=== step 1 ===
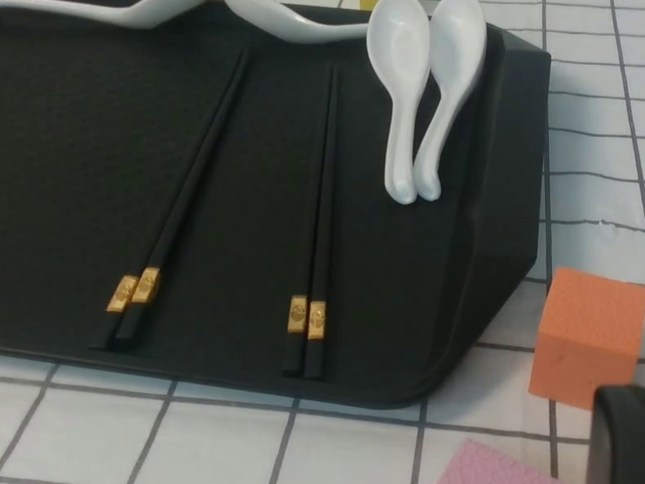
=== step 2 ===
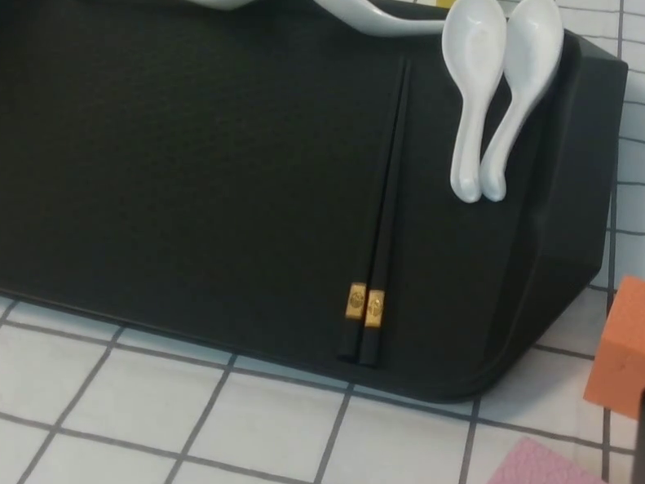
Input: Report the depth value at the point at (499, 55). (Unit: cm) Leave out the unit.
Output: 41.1
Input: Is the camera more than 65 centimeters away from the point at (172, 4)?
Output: No
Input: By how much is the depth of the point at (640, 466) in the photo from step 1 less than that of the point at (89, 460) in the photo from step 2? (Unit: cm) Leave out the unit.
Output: 17.6
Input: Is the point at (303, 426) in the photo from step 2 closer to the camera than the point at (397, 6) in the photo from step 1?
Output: Yes
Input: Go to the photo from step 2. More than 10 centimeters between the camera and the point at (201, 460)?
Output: Yes
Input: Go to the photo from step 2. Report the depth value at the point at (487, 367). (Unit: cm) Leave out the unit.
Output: 26.7
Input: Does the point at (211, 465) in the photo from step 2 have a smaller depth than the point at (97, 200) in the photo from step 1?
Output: Yes
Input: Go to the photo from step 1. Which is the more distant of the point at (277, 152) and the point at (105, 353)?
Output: point at (277, 152)
